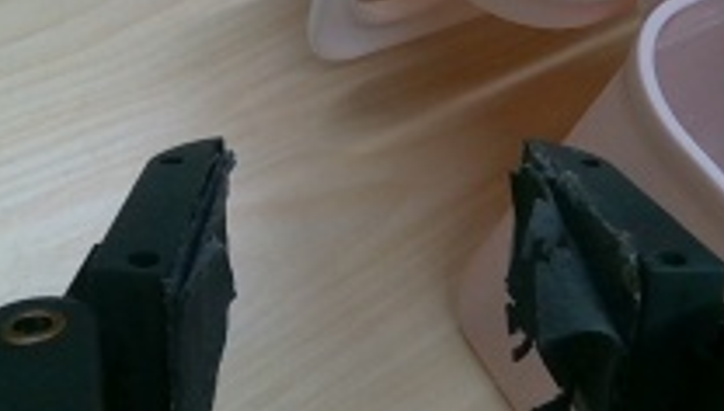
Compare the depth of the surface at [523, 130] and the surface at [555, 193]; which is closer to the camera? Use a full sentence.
Comparing the surface at [523, 130] with the surface at [555, 193], the nearer to the camera is the surface at [555, 193].
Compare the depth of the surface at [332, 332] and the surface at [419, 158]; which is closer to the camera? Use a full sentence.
Comparing the surface at [332, 332] with the surface at [419, 158], the nearer to the camera is the surface at [332, 332].
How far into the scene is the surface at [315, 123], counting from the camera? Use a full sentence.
Measured from the camera, the surface at [315, 123] is 27.4 centimetres away.
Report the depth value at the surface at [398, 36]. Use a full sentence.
The range from the camera to the surface at [398, 36] is 27.5 centimetres.
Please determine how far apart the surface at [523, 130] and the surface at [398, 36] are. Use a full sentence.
The vector from the surface at [523, 130] to the surface at [398, 36] has a length of 6.2 centimetres.
